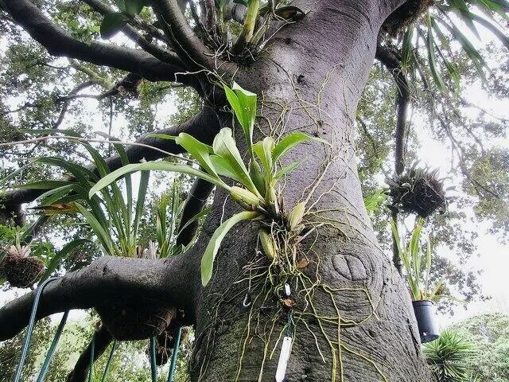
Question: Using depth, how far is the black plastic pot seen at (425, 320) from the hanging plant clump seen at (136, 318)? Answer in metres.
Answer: Approximately 1.068 metres.

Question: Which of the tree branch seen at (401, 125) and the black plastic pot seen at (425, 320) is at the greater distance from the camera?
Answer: The tree branch.

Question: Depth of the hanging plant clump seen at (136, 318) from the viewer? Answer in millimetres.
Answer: Approximately 2223 millimetres.

